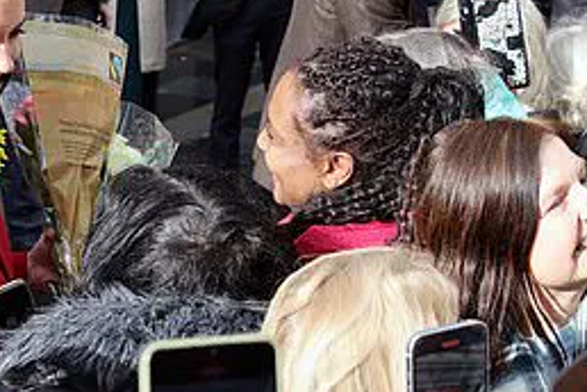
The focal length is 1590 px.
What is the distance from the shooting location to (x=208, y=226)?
278 centimetres

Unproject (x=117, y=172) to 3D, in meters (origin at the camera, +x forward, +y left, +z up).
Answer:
(3.28, 0.36, 0.05)

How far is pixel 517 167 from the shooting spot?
261 cm

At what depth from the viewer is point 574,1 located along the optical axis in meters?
7.86

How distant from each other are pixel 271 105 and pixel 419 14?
9.67 feet

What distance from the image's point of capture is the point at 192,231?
277cm

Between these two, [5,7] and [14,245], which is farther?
[14,245]

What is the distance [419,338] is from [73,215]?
1.67 metres

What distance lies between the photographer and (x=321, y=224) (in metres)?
3.16

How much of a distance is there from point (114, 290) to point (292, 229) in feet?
2.12

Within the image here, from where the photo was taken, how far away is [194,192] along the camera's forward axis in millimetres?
2869

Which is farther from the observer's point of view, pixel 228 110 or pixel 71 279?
pixel 228 110

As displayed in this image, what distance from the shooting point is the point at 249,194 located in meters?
2.95

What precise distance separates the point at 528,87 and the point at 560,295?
66.3 inches

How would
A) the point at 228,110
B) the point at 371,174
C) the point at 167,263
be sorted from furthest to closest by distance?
the point at 228,110
the point at 371,174
the point at 167,263

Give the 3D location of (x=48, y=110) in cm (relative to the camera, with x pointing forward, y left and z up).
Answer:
(337, 51, 18)

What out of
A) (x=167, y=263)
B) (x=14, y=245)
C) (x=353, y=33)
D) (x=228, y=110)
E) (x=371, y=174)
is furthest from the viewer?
(x=228, y=110)

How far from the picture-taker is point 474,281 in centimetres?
259

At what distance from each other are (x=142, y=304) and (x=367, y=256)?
0.37m

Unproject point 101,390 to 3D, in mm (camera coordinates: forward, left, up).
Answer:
(2236, 263, -267)

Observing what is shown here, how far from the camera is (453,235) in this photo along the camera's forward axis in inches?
103

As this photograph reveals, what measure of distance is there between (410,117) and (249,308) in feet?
2.77

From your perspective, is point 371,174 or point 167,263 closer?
point 167,263
